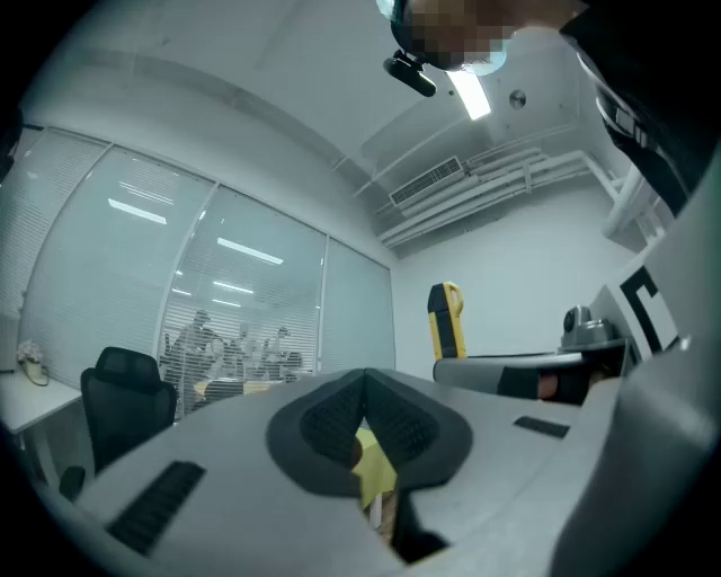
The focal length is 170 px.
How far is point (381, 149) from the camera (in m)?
1.70
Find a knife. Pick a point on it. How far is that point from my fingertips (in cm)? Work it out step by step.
Where the fingertips would meet: pixel (374, 365), depth ≈ 11.0 cm
Knife: pixel (445, 328), depth ≈ 13.2 cm
Forward = object depth − fingertip depth = 13.2 − 11.0 = 2.2 cm
Right of the fingertips ≈ 6.2 cm
Down from the fingertips ≈ -1.9 cm
Total distance = √(forward² + right² + down²) = √(2.2² + 6.2² + (-1.9)²) = 6.8 cm
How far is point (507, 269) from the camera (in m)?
1.56
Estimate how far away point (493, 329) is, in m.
1.48
